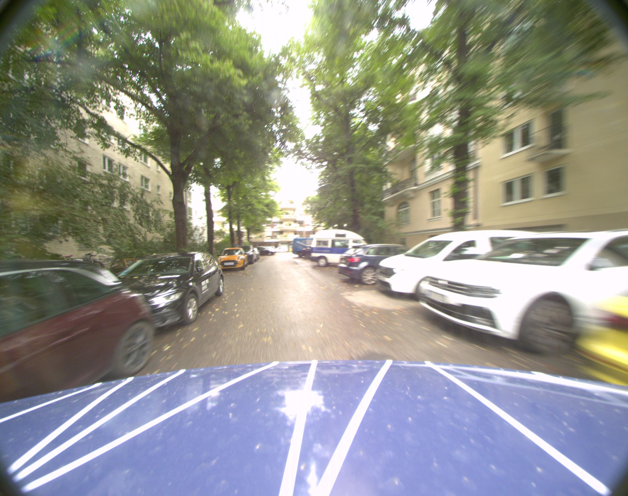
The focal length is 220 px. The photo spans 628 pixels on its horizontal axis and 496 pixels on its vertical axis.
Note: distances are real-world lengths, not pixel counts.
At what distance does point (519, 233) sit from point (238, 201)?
88.3 feet

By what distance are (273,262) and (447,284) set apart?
57.8 feet

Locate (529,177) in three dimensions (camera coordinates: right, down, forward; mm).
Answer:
(11261, -3850, 11587)

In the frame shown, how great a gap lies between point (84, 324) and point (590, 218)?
51.9 feet

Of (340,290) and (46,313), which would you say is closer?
(46,313)

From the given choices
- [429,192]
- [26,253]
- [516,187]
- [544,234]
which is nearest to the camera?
[26,253]

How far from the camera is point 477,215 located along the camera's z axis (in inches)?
575

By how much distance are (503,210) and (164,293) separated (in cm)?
1667

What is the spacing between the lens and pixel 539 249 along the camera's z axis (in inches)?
146

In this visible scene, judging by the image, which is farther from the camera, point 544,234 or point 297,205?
point 297,205

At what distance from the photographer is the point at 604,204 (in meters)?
8.94

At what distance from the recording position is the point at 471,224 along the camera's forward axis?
15.2 meters

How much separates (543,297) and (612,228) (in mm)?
10867

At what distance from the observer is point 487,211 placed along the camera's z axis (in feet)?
45.6

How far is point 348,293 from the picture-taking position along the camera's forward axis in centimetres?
725

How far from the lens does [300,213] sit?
58.5 metres

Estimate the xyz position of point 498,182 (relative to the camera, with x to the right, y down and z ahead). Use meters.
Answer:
(10.94, -4.03, 13.15)

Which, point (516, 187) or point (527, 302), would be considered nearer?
point (527, 302)

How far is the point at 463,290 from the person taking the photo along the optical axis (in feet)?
10.7

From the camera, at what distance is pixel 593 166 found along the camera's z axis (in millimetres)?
9236

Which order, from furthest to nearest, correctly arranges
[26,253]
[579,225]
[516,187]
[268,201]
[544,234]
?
[268,201]
[516,187]
[544,234]
[579,225]
[26,253]

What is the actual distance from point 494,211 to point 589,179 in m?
4.22

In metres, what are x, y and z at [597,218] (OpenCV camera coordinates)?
(11.70, -1.32, 9.15)
